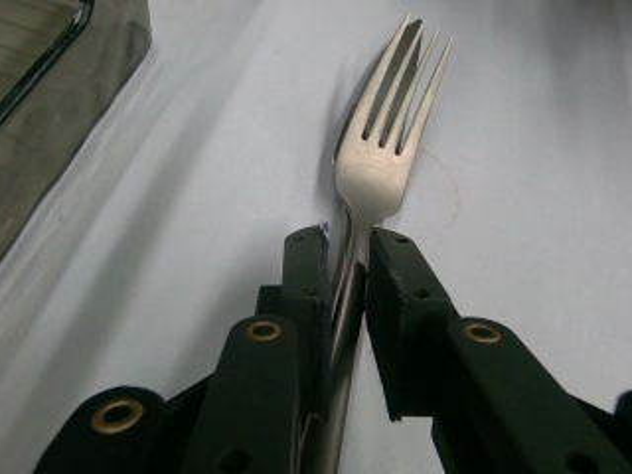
Q1. Which is the far one, pixel (64, 378) or pixel (382, 151)?
A1. pixel (382, 151)

Q2. pixel (60, 307) or pixel (293, 149) nearer to camera
A2. pixel (60, 307)

Q3. What's the depth to the metal fork at (380, 149)? Measure in centimetres. Number only.
A3. 13.1

